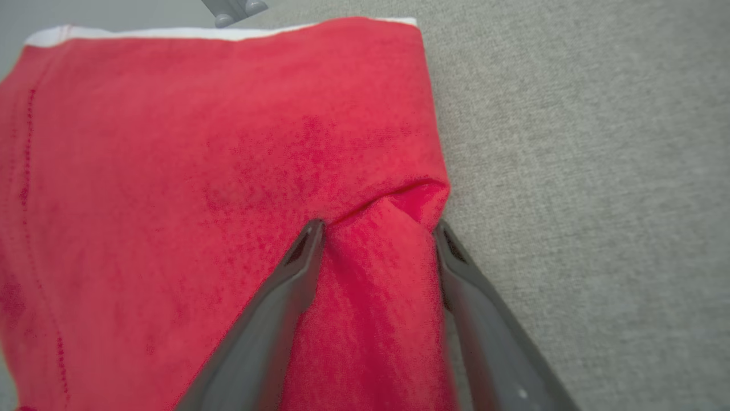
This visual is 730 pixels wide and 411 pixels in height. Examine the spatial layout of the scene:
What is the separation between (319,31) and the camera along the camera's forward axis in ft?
0.39

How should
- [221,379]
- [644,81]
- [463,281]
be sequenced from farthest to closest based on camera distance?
1. [644,81]
2. [463,281]
3. [221,379]

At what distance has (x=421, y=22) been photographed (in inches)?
5.71

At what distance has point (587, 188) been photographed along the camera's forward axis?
0.09m

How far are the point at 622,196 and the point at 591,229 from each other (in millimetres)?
15

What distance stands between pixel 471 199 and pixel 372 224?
0.122 ft

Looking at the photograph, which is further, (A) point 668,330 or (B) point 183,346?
(B) point 183,346

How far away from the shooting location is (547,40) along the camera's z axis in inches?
4.66

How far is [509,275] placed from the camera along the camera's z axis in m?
0.09

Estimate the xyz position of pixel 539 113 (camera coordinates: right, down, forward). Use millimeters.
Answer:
(67, -35, 106)

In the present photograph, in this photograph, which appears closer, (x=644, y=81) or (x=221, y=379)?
(x=221, y=379)

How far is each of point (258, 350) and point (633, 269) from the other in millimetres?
105

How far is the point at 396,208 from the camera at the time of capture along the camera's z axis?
96 mm

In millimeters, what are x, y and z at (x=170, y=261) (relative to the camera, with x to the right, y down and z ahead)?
(-73, 21, 105)

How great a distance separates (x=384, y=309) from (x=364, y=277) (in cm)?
1.2

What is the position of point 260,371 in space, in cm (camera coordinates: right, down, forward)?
(-2.2, 3.6, 6.0)

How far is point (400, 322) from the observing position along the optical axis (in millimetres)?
83

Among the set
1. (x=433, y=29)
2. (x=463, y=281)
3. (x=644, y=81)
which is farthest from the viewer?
(x=433, y=29)

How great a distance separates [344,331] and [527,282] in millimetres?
59

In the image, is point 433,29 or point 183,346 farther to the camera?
point 433,29

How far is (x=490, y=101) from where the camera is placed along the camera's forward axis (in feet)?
0.38

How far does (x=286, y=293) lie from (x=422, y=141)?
67 millimetres

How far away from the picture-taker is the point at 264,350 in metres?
0.06
